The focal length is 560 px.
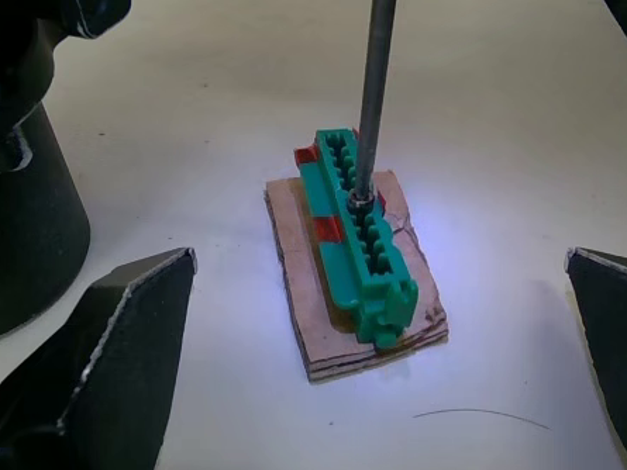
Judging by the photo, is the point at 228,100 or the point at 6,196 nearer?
the point at 6,196

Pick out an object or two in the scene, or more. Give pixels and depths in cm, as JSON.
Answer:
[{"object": "green block", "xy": [361, 234], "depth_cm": 10.3}]

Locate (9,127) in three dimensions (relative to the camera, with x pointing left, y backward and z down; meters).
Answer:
(0.042, -0.080, -0.015)

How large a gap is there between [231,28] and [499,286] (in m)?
0.127

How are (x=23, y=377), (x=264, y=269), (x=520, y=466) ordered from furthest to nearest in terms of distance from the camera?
1. (x=264, y=269)
2. (x=520, y=466)
3. (x=23, y=377)

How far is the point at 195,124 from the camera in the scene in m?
0.149

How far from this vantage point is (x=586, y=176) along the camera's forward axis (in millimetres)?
134

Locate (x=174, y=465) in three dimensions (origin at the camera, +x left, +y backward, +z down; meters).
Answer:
(0.021, -0.087, 0.035)

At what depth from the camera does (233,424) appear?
0.092 metres

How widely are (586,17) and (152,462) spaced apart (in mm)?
201

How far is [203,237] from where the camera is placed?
121mm

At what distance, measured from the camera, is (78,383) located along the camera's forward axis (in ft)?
0.205

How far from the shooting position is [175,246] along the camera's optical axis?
119mm

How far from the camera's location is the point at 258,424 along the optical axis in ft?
0.301

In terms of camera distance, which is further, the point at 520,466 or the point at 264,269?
the point at 264,269

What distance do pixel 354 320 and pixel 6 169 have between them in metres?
0.060

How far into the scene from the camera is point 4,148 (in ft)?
0.273

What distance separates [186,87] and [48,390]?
0.116m
